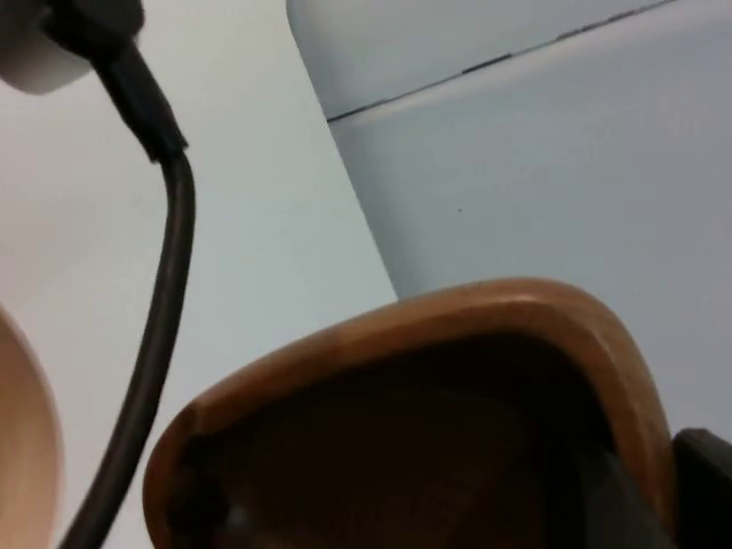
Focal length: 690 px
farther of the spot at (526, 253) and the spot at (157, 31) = spot at (526, 253)
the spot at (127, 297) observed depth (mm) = 406
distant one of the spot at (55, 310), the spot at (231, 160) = spot at (231, 160)
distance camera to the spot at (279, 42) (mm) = 568
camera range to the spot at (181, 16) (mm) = 480
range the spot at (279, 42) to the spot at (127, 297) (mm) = 271
